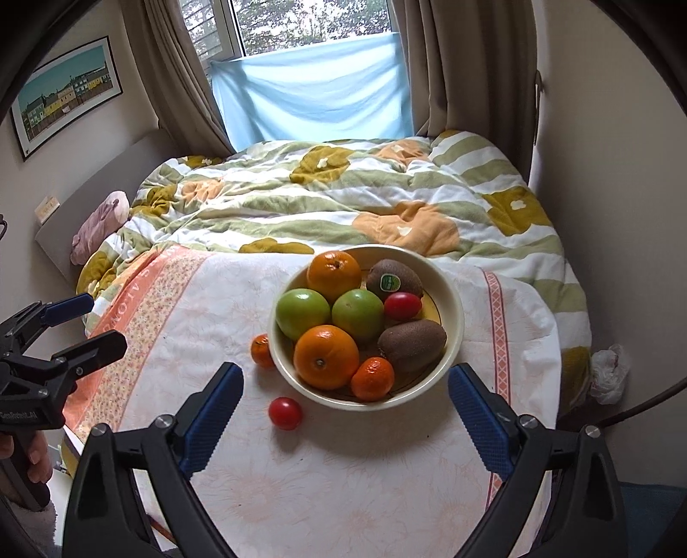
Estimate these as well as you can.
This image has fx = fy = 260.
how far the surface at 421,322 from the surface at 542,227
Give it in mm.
~563mm
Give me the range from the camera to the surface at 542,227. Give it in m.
~0.522m
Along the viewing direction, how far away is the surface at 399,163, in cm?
~88.6cm
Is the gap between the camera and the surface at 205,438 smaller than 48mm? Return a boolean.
false
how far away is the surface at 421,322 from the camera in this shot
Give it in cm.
~23.6cm
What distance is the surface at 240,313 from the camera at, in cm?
~33.0cm
